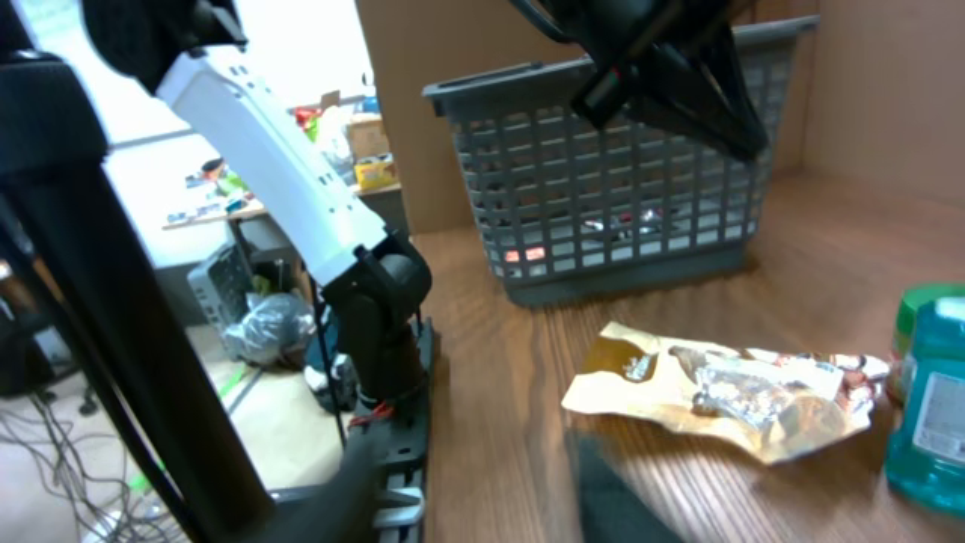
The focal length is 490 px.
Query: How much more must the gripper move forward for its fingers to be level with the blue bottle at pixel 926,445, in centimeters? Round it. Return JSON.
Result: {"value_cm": 15}
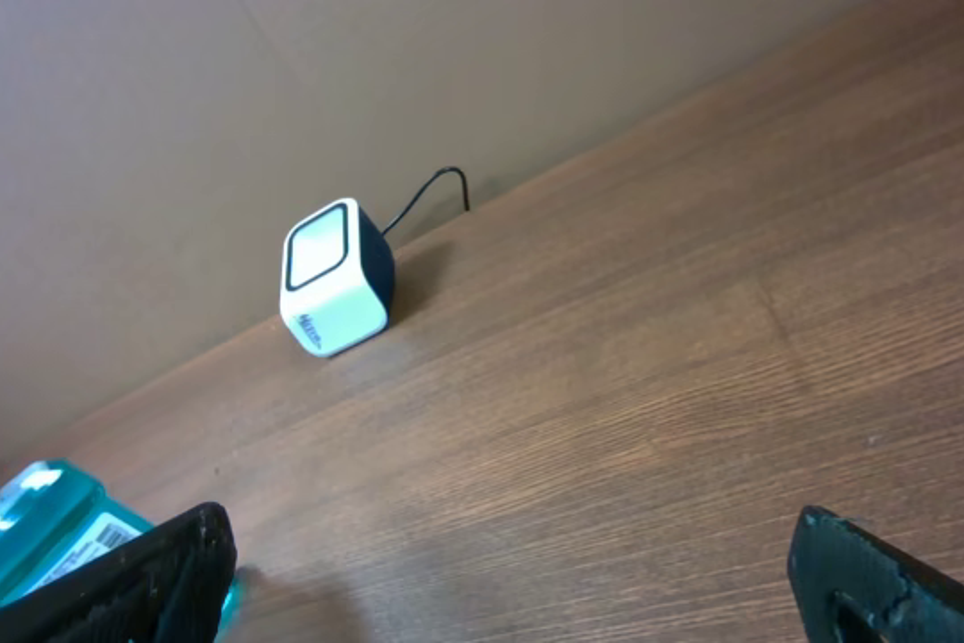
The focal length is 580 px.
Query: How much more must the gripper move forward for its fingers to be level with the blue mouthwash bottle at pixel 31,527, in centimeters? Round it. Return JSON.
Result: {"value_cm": 14}
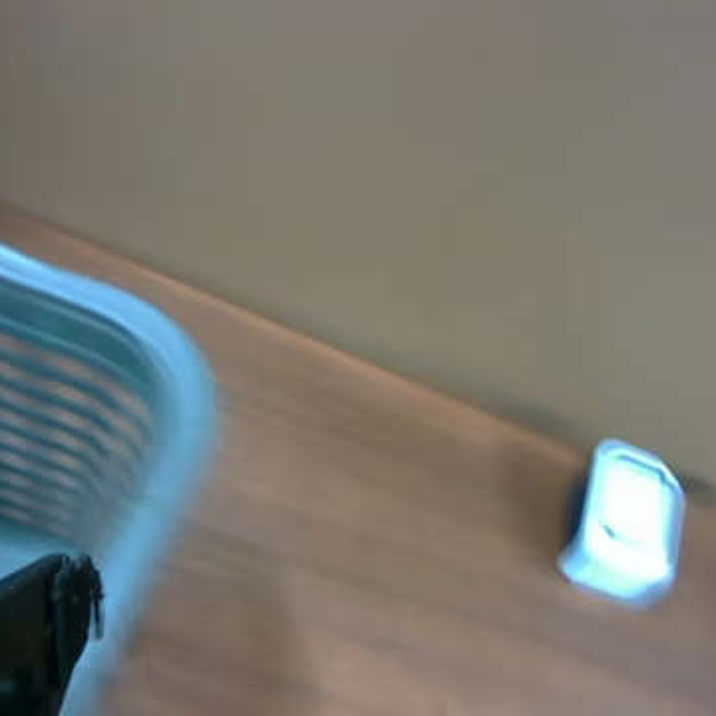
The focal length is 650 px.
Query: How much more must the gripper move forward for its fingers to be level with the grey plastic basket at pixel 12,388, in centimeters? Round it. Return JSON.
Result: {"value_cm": 23}
